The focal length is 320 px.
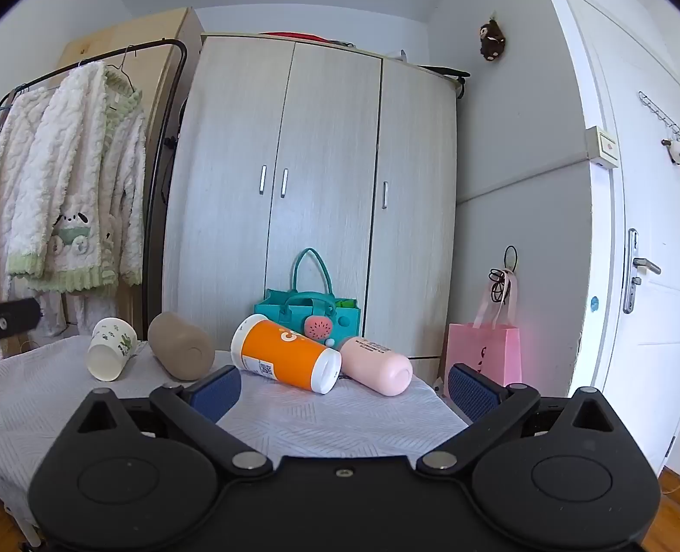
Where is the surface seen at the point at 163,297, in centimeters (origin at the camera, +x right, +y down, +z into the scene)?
(-58.6, 6.6, 95.1)

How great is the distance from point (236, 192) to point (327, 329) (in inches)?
21.12

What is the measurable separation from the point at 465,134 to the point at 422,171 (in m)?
0.30

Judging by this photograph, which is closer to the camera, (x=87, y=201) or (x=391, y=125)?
(x=87, y=201)

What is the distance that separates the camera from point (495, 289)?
0.89 meters

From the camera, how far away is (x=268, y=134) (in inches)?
39.70

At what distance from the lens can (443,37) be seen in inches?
54.11

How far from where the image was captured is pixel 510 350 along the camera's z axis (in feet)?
2.44

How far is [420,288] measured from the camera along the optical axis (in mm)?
1184

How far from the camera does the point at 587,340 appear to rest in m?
0.58

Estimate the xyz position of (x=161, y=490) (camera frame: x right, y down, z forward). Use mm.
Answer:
(-32, 38, 41)

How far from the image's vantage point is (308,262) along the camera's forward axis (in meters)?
1.06

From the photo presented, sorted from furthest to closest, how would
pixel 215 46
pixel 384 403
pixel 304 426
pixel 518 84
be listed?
pixel 215 46
pixel 518 84
pixel 384 403
pixel 304 426

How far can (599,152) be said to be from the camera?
0.52 metres

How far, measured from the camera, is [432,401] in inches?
15.60

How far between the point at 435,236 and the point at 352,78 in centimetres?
69.6

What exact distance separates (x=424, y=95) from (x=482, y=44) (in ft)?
1.13

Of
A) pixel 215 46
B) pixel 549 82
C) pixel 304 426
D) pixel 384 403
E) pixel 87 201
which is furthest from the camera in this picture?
pixel 215 46

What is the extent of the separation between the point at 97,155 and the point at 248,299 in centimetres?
66.1

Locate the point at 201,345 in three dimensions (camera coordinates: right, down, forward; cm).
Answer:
(-17.7, 8.7, 37.7)

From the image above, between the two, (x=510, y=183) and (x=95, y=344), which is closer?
(x=95, y=344)

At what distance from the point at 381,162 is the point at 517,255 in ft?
1.88

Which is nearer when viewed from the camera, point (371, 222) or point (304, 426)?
point (304, 426)
